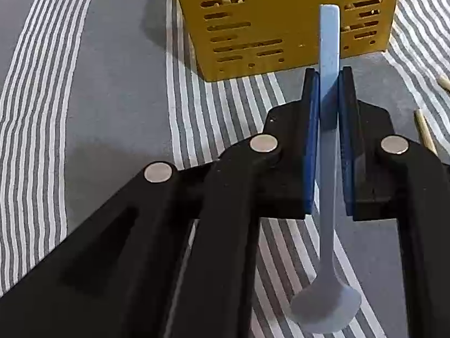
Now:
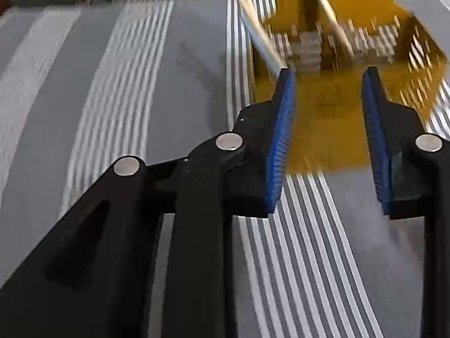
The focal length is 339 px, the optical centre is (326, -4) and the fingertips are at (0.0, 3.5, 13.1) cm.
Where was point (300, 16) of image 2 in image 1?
out of view
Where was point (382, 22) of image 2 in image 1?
out of view
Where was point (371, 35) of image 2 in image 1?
out of view
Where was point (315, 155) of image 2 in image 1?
[263, 48]
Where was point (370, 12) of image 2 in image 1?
out of view
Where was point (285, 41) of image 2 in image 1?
out of view
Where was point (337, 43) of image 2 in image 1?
out of view
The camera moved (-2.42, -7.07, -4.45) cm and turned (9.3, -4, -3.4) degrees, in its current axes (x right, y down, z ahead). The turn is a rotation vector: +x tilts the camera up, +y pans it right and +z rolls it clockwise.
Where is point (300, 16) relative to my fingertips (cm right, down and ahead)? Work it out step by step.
In image 1: out of view, so can't triangulate
Depth ≈ 28.3 cm
Right of the camera = (x - centre x) * depth / focal length = (300 - 326) * 28.3 / 339 = -2.2 cm
Down from the camera = (y - centre y) * depth / focal length = (16 - (-4)) * 28.3 / 339 = 1.7 cm
From the fingertips = (right, down, depth) - fingertips = (-2.2, 1.7, 28.3) - (0.0, 3.5, 13.1) = (-2.2, -1.8, 15.2) cm
If I closed now, would that point be between the fingertips? no
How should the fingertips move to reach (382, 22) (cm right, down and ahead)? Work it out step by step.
In image 1: out of view, so can't triangulate
Depth ≈ 30.6 cm
Right of the camera = (x - centre x) * depth / focal length = (382 - 326) * 30.6 / 339 = 5.1 cm
Down from the camera = (y - centre y) * depth / focal length = (22 - (-4)) * 30.6 / 339 = 2.3 cm
From the fingertips = (right, down, depth) - fingertips = (5.1, 2.3, 30.6) - (0.0, 3.5, 13.1) = (5.1, -1.2, 17.5) cm
If I closed now, would that point be between the fingertips? no
